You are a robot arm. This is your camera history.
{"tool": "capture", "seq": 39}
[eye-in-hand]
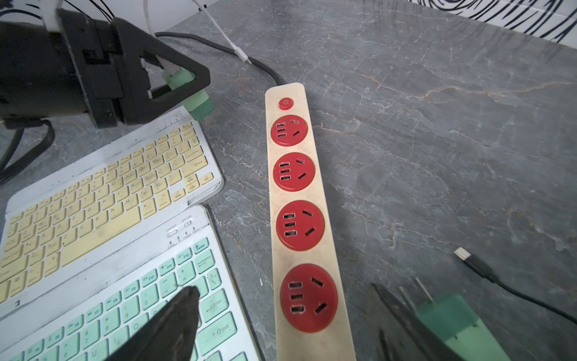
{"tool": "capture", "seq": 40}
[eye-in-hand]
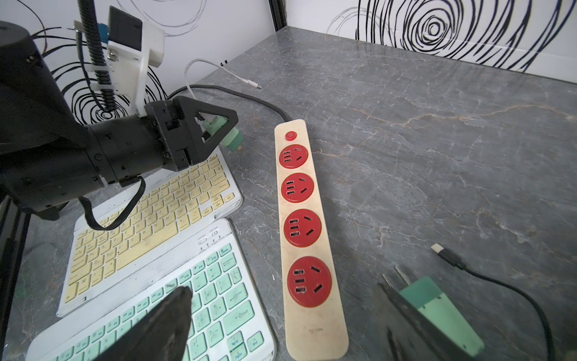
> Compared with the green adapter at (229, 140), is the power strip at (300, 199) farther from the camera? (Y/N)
N
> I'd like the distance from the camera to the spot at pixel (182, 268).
23.2 centimetres
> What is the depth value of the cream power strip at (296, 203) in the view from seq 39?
16.0 centimetres
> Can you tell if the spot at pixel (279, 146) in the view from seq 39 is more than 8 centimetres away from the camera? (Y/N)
Y
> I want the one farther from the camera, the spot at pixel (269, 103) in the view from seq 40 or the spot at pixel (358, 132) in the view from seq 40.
the spot at pixel (269, 103) in the view from seq 40
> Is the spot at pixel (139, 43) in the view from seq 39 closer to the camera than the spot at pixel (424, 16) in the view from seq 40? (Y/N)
Y
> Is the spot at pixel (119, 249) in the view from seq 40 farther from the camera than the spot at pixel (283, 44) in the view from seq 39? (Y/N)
N
